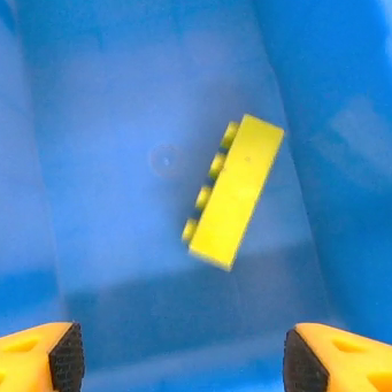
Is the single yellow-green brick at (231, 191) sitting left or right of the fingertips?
Should be right.
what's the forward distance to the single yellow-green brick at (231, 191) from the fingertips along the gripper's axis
102 mm in the pointing direction.
